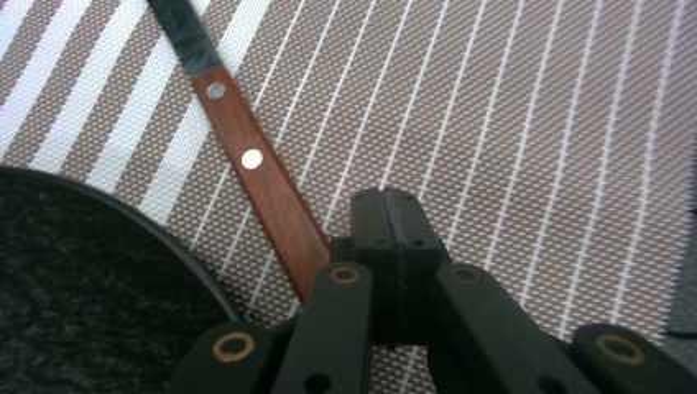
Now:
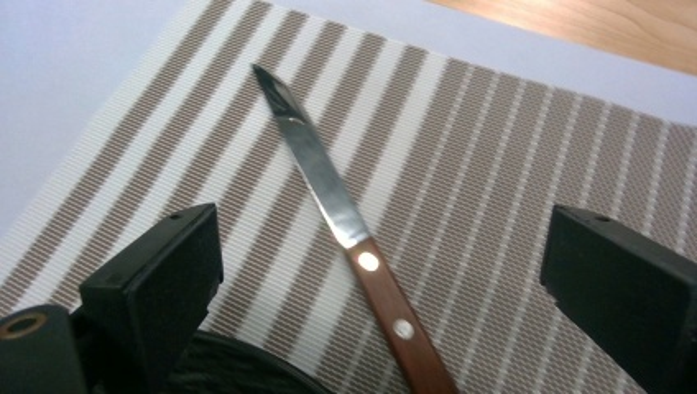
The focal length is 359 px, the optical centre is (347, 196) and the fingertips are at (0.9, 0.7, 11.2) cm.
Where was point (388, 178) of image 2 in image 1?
[254, 9]
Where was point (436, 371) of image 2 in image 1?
[287, 201]
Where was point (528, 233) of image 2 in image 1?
[410, 57]
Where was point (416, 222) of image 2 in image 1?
[284, 53]
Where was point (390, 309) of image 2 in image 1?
[238, 140]
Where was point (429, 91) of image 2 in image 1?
out of view
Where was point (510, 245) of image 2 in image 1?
[388, 70]
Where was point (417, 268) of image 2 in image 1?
[283, 103]
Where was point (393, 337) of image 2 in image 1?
[240, 168]
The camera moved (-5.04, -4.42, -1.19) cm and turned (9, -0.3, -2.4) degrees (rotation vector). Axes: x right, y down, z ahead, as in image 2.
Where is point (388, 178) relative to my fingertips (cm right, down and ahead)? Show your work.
Same point in image 1: (254, 9)
Lens distortion: small
With the camera's turn undone = (254, 9) rotated by (-9, 0.3, 2.4) degrees = (268, 73)
Shift in x = 268 - 388 = -120 px
Pixels from centre = 268 - 347 = -79 px
Depth = (focal length * move right - pixels from centre * move ahead) / shift = (359 * (-5.04) - (-79) * (-1.19)) / (-120) = (-1809.36 - 94.01) / (-120) = -1903.37 / (-120) = 15.9 cm
Right of the camera = (x - centre x) * depth / focal length = (388 - 347) * 15.9 / 359 = 1.8 cm
Down from the camera = (y - centre y) * depth / focal length = (178 - 196) * 15.9 / 359 = -0.8 cm
Offset = (right, down, depth) - fingertips = (1.8, -0.8, 15.9) - (0.9, 0.7, 11.2) = (0.9, -1.5, 4.7) cm
Between the fingers? no
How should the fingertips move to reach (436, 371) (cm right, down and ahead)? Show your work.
Same point in image 1: (287, 201)
Lens distortion: small
With the camera's turn undone = (287, 201) rotated by (-9, 0.3, 2.4) degrees = (287, 255)
Shift in x = 287 - 436 = -149 px
Pixels from centre = 287 - 347 = -60 px
Depth = (focal length * move right - pixels from centre * move ahead) / shift = (359 * (-5.04) - (-60) * (-1.19)) / (-149) = (-1809.36 - 71.4) / (-149) = -1880.76 / (-149) = 12.6 cm
Right of the camera = (x - centre x) * depth / focal length = (436 - 347) * 12.6 / 359 = 3.1 cm
Down from the camera = (y - centre y) * depth / focal length = (371 - 196) * 12.6 / 359 = 6.1 cm
Offset = (right, down, depth) - fingertips = (3.1, 6.1, 12.6) - (0.9, 0.7, 11.2) = (2.2, 5.4, 1.4) cm
Between the fingers? no
